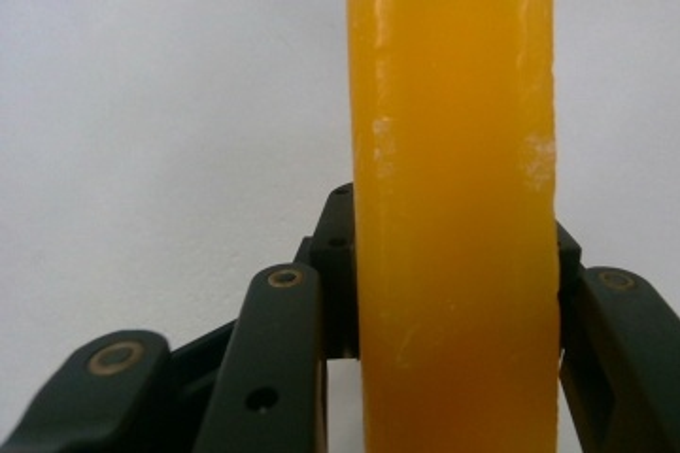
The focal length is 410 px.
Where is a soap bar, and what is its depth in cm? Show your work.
Location: (454, 155)
Opposite edges: (357, 228), (553, 223)
Size in pixels = √((553 − 357)² + (228 − 223)²) = 196 px
True size ≈ 3.6 cm
Depth = focal length × true size ÷ size in pixels = 410 × 3.6 ÷ 196 = 7.5 cm
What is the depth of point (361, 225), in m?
0.076
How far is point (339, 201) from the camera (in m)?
0.108
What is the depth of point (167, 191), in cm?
16.6
